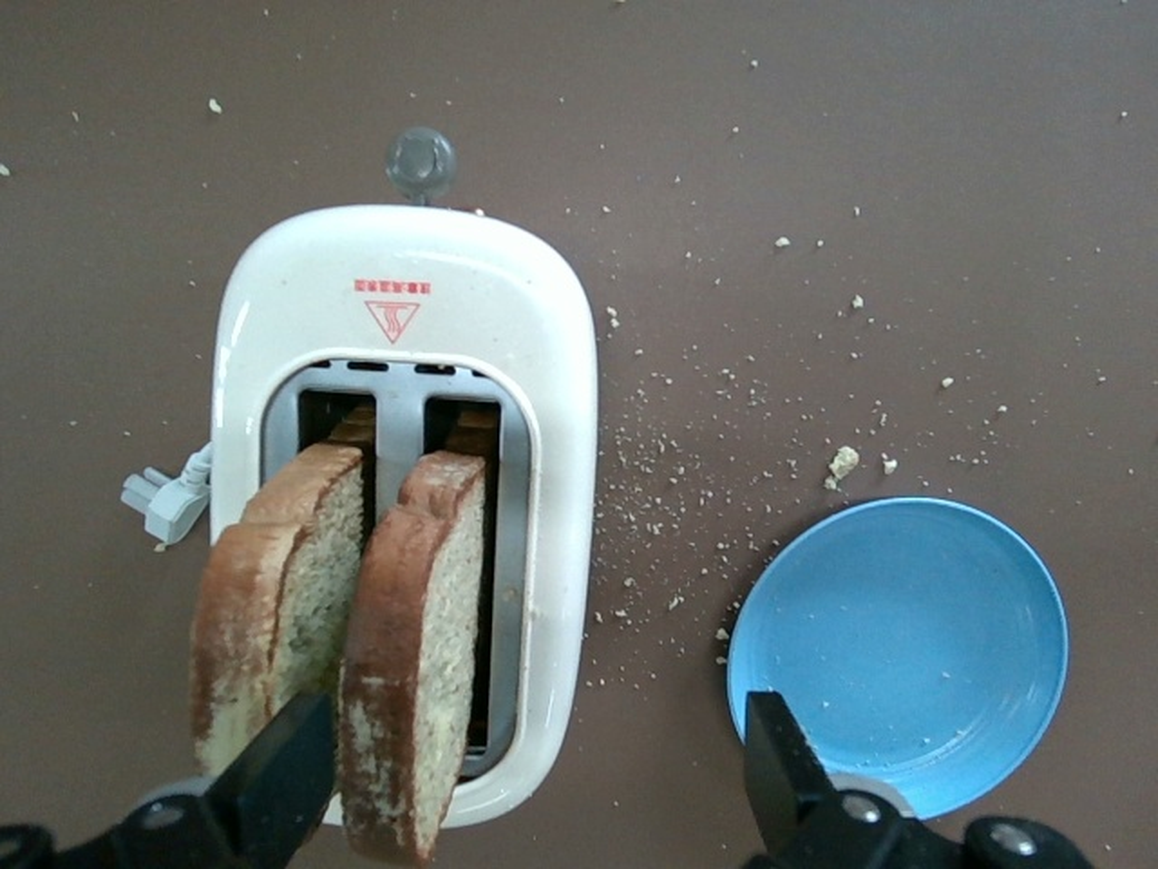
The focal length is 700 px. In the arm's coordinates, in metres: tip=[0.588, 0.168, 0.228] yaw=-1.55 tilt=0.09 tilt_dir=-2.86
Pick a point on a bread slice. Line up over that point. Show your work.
Bread slice: at (408, 670)
Spot straight below the gripper: (549, 589)
Offset right in the picture ≈ -0.031 m
Offset up in the picture ≈ 0.010 m (measured parallel to the ground, though from here the point appears below the landing spot)
Picture right, in the arm's axes = (cos(yaw), sin(yaw)) = (cos(-1.55), sin(-1.55)) = (0.021, -1.000)
Picture up, in the arm's axes = (-sin(yaw), cos(yaw)) = (1.000, 0.021)
Move = offset right * picture right + offset up * picture up = -0.031 * (0.021, -1.000) + 0.010 * (1.000, 0.021) = (0.009, 0.031) m
Goal = tip + move = (0.588, 0.168) + (0.009, 0.031) = (0.597, 0.199) m
Length of the move = sqrt(0.009^2 + 0.031^2) = 0.032 m
Lined up before the move (within 0.02 m)? 0.032 >= 0.02, so no
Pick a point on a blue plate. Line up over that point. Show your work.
Blue plate: at (907, 623)
Spot straight below the gripper: (549, 589)
Offset right in the picture ≈ 0.203 m
Offset up in the picture ≈ -0.090 m
Picture right, in the arm's axes = (cos(yaw), sin(yaw)) = (cos(-1.55), sin(-1.55)) = (0.021, -1.000)
Picture up, in the arm's axes = (-sin(yaw), cos(yaw)) = (1.000, 0.021)
Move = offset right * picture right + offset up * picture up = 0.203 * (0.021, -1.000) + (-0.090) * (1.000, 0.021) = (-0.086, -0.205) m
Goal = tip + move = (0.588, 0.168) + (-0.086, -0.205) = (0.502, -0.037) m
Length of the move = sqrt((-0.086)^2 + (-0.205)^2) = 0.222 m
Lined up before the move (within 0.02 m)? 0.222 >= 0.02, so no
